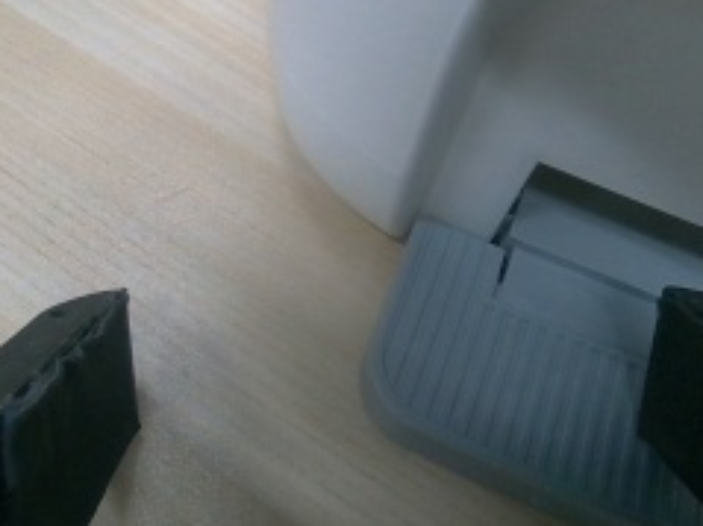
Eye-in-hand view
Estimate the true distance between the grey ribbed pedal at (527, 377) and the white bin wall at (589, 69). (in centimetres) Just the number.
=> 5
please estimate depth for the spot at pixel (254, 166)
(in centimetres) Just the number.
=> 13
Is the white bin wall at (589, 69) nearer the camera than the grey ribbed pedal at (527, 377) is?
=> Yes.
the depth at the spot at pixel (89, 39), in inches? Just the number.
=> 6
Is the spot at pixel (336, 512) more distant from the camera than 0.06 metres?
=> Yes.
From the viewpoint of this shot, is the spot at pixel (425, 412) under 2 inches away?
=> No.
